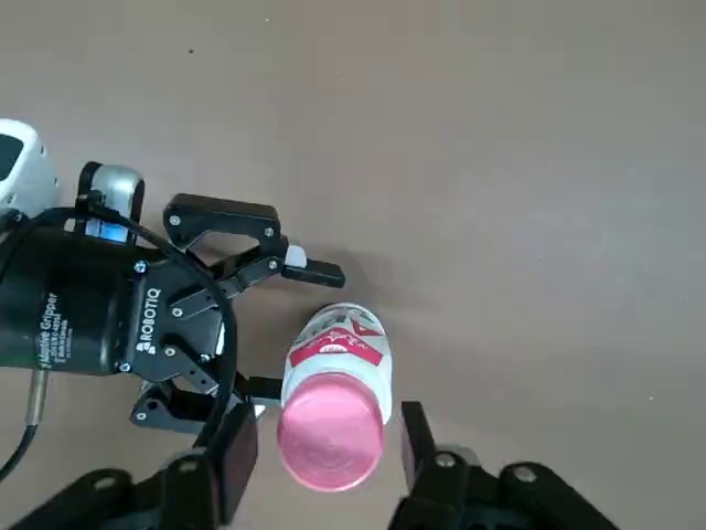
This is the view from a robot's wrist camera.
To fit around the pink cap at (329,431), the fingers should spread 3.5 centimetres.
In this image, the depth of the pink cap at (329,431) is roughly 14.3 centimetres.
